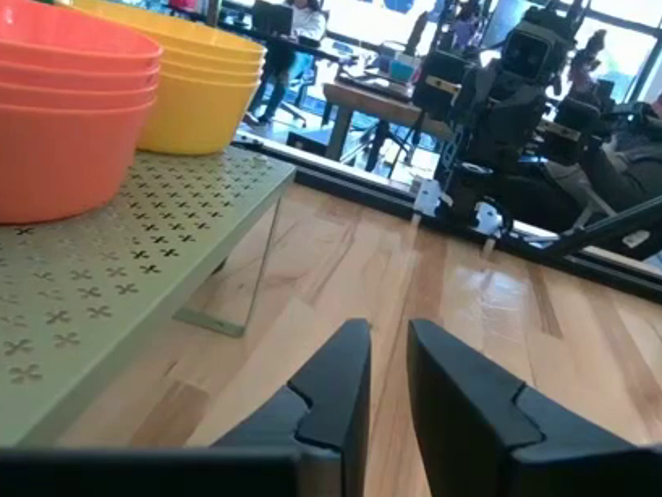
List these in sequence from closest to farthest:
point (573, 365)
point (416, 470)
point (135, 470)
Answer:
point (135, 470) < point (416, 470) < point (573, 365)

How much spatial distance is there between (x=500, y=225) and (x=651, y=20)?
3.963 m

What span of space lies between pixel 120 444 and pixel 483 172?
1.875ft

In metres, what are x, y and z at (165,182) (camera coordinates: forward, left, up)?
(0.265, 0.083, 0.033)

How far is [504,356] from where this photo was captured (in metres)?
0.470

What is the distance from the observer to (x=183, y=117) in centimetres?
28.5

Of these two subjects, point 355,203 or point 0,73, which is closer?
point 0,73

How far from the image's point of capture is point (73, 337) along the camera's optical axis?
0.143 m

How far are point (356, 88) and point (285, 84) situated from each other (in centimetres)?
286.3

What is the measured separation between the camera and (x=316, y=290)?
1.630 ft

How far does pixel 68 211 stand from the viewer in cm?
19.9

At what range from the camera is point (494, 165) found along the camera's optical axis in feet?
2.266

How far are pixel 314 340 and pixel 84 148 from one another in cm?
26.7

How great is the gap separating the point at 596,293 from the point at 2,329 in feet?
2.316

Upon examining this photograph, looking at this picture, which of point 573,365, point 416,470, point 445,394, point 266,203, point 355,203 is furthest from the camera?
point 355,203

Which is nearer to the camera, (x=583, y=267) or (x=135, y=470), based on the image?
(x=135, y=470)

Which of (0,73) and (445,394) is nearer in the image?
(445,394)

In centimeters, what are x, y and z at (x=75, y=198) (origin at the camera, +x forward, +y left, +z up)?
(19.8, 9.5, 1.9)

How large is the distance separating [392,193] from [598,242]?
303 millimetres

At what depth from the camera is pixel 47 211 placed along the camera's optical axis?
191 mm

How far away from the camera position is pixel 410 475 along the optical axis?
1.027 feet

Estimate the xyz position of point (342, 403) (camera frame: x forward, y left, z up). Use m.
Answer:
(0.069, -0.002, -0.020)

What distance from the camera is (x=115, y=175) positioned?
0.702ft
